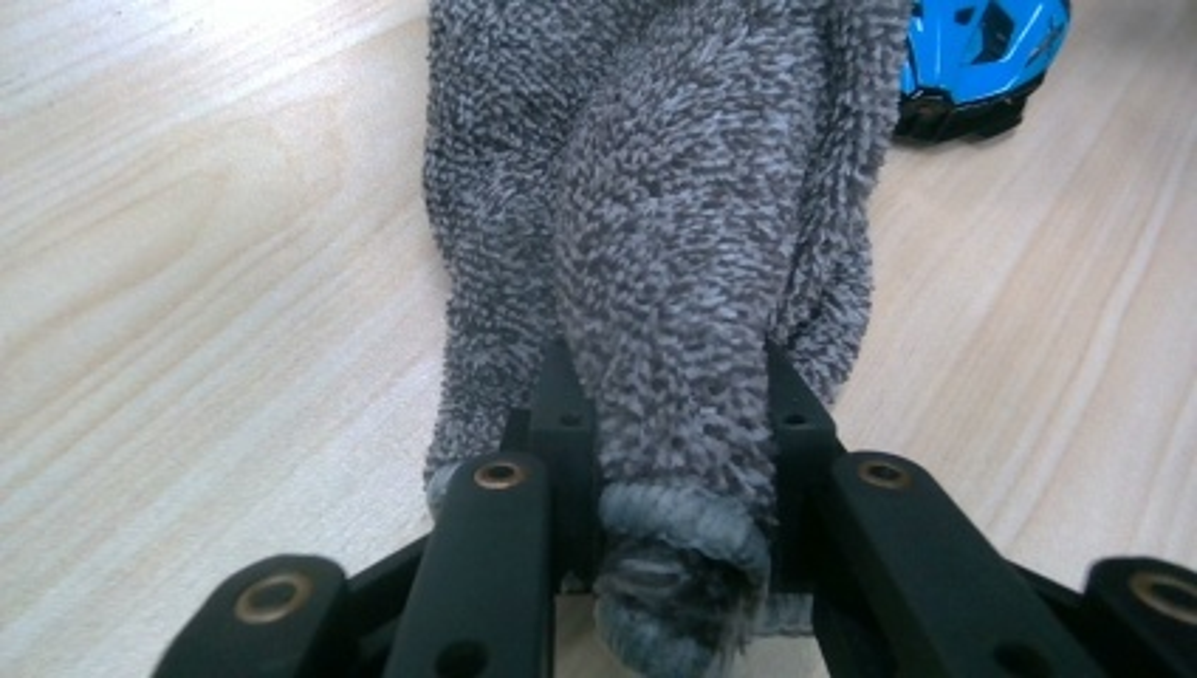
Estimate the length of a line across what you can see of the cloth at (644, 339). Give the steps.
True span ≈ 6.7 cm
Endpoints: (447, 339), (859, 339)
Apparent span = 859 − 447 = 412 px
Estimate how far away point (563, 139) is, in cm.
10.0
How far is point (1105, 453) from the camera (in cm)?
13.3
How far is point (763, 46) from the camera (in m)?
0.084
